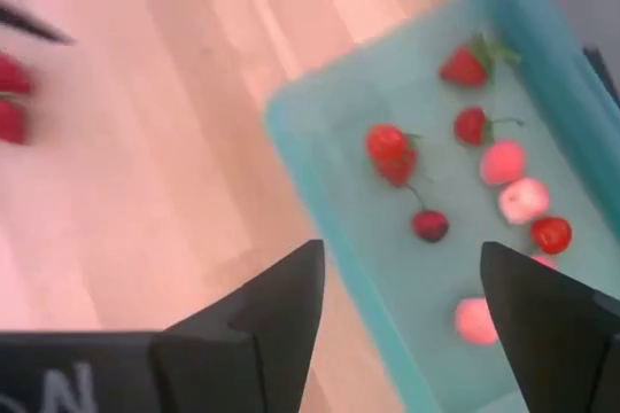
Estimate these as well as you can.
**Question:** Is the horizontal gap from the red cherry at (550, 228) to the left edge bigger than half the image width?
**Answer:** Yes

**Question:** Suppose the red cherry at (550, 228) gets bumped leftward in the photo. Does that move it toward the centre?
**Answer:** Yes

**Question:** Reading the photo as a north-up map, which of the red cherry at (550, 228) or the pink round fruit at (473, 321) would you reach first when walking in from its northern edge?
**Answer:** The red cherry

